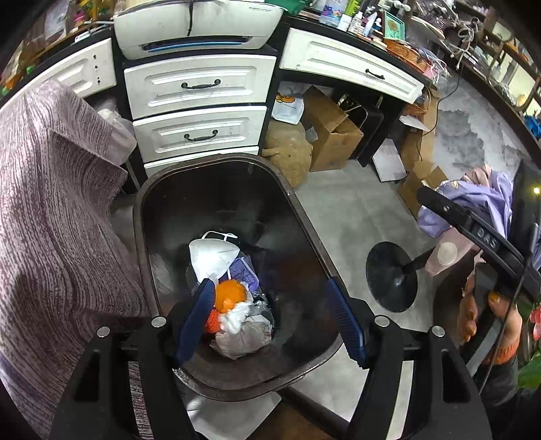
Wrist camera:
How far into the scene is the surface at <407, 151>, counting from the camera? Roughly 122.7 cm from the viewpoint.
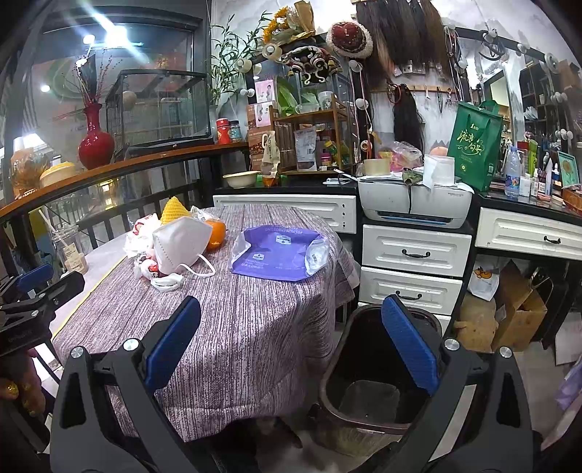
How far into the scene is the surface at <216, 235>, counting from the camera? Roughly 44.7 cm from the viewpoint.
